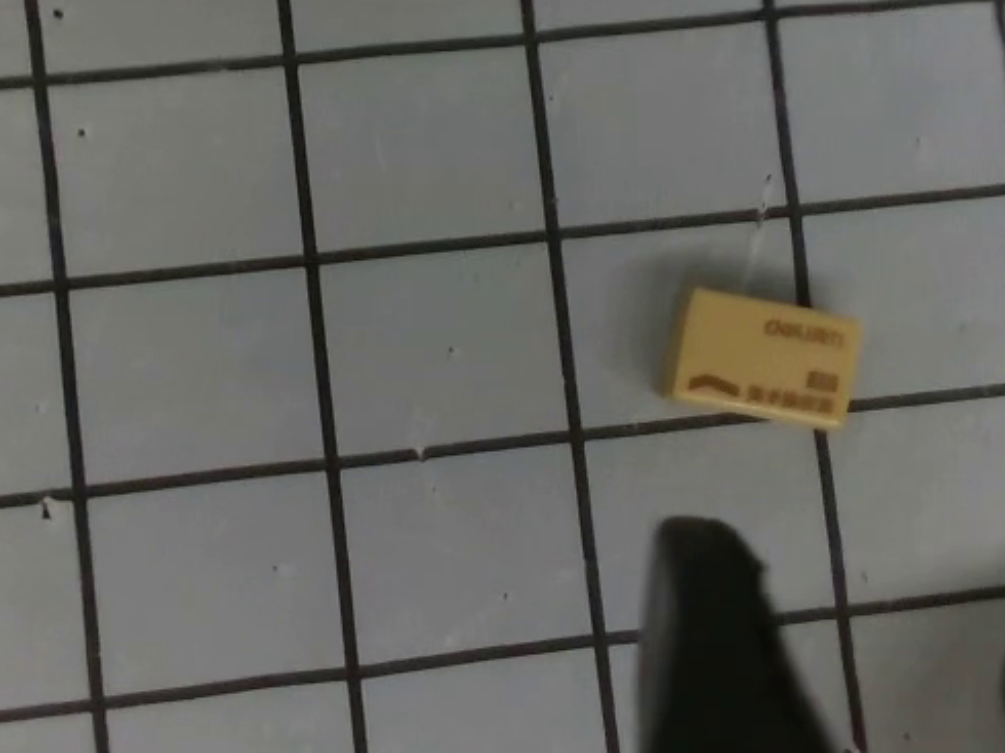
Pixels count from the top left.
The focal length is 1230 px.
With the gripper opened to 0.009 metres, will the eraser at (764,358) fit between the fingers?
No.
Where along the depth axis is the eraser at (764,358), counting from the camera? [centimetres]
The camera is 23.0 centimetres from the eraser at (764,358).
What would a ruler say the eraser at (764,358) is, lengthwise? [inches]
I make the eraser at (764,358) about 1.3 inches.
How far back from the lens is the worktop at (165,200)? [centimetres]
Somewhere near 23.8 centimetres.
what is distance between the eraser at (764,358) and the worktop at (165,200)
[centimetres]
Roughly 11.7 centimetres in a straight line.
